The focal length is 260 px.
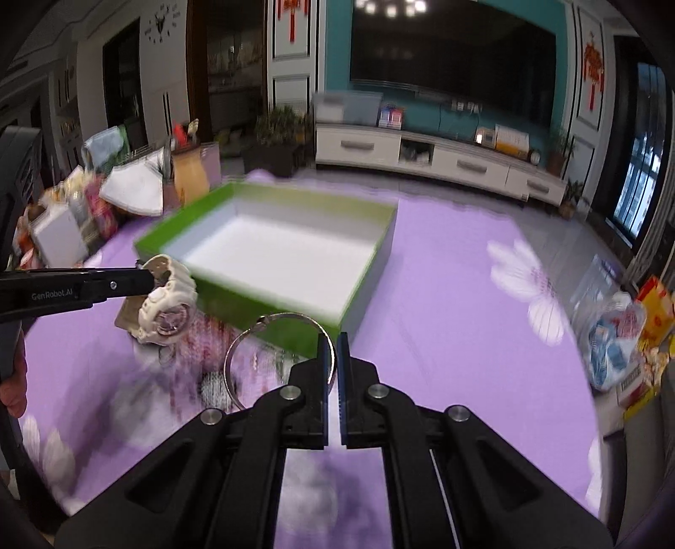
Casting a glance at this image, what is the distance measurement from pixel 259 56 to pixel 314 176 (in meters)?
2.918

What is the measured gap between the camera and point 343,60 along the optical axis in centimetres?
150.1

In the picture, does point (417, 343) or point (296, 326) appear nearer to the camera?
point (296, 326)

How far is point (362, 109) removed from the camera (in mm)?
1523

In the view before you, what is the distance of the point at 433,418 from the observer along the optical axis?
0.068m

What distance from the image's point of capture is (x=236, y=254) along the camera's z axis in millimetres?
348

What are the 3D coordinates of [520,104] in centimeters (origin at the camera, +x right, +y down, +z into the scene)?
(146.0, -132.9, 129.7)

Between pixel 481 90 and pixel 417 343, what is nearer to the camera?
pixel 417 343

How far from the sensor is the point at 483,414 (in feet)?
0.591

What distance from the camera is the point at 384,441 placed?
0.063 m

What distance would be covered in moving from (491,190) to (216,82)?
3.855 meters

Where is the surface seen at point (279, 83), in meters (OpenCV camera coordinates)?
(-0.455, -1.583, 1.699)

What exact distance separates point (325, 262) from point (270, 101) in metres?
2.142

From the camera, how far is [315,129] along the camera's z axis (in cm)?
165.3

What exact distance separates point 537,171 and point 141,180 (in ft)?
7.415

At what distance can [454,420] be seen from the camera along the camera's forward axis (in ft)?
0.200

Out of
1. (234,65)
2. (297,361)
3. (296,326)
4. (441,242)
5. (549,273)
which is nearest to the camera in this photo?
(296,326)
